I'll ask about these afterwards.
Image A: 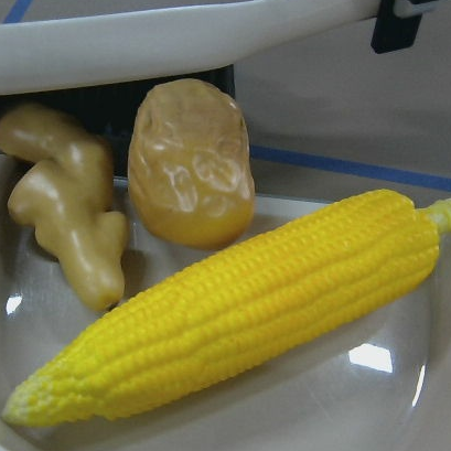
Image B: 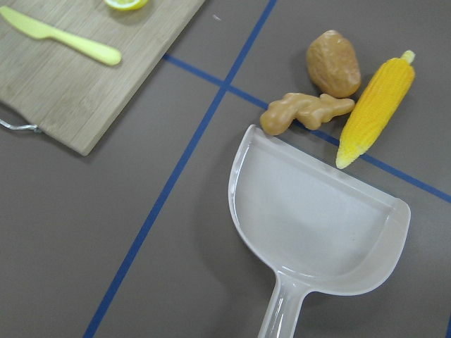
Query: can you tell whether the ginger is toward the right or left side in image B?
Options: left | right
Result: right
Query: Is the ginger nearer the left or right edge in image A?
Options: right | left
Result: left
